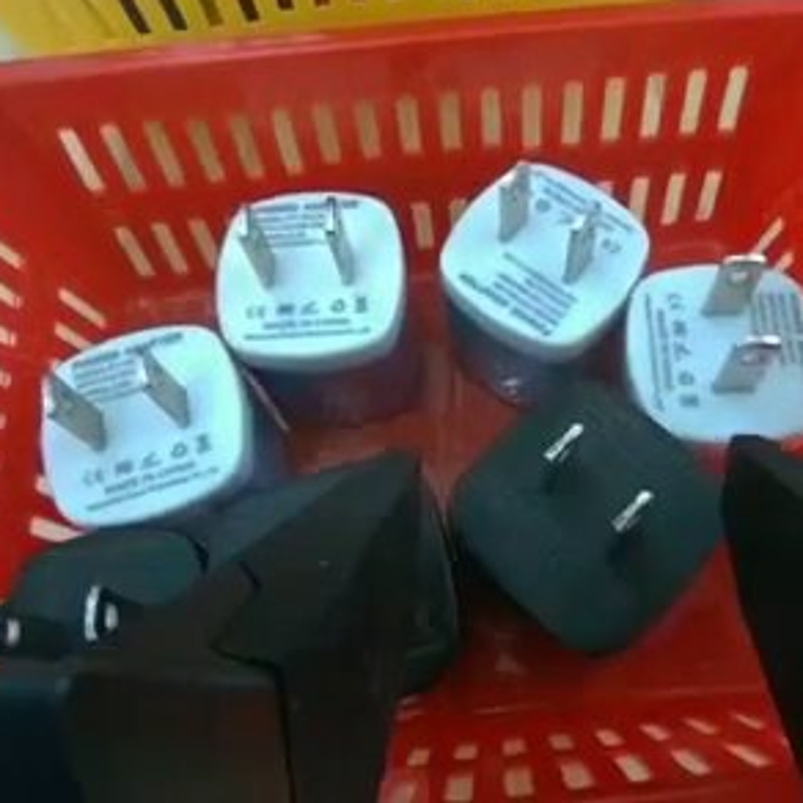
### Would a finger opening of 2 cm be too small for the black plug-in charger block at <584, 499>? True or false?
true

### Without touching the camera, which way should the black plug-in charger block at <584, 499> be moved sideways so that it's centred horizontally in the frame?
left

